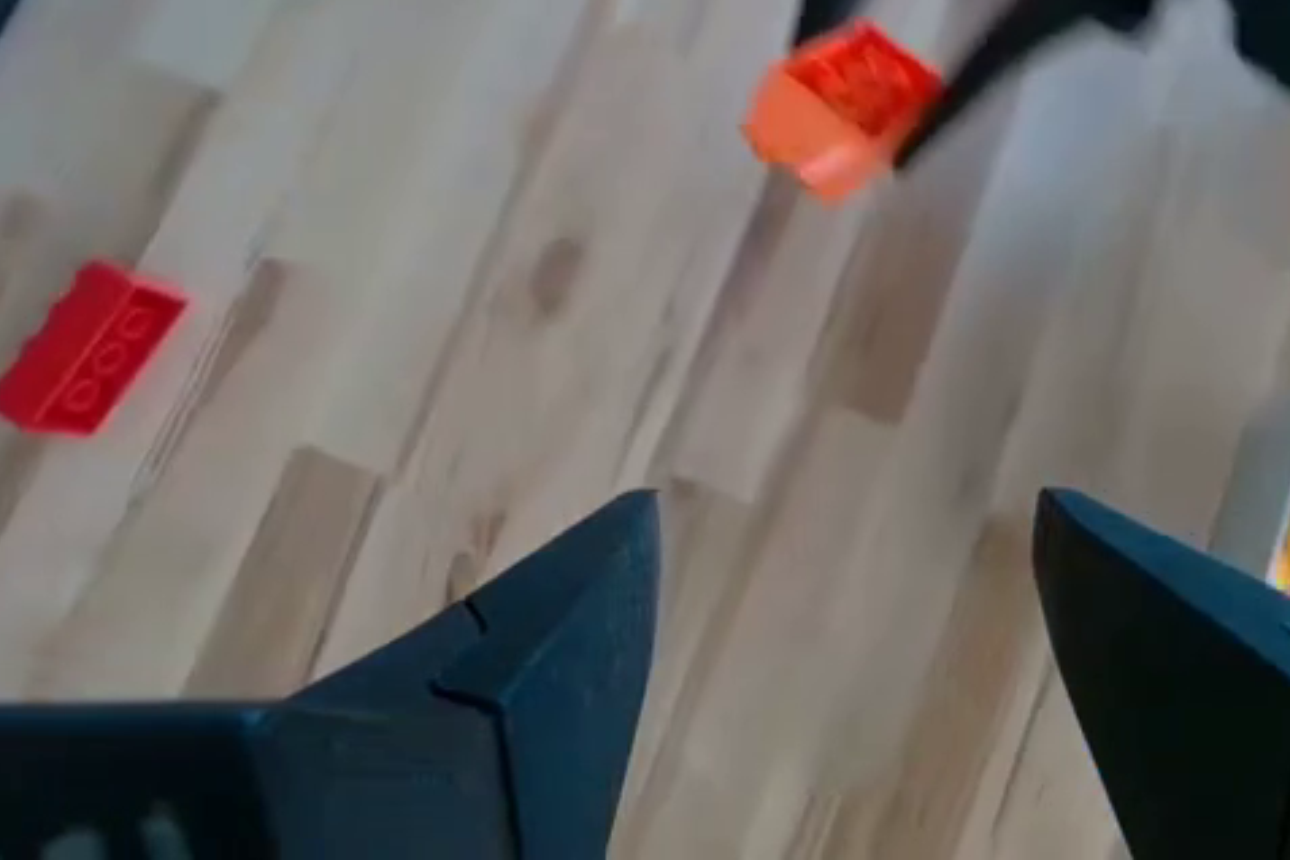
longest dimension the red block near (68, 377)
Estimated 6.4 centimetres.
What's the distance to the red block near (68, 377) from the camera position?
Close to 31.0 centimetres.
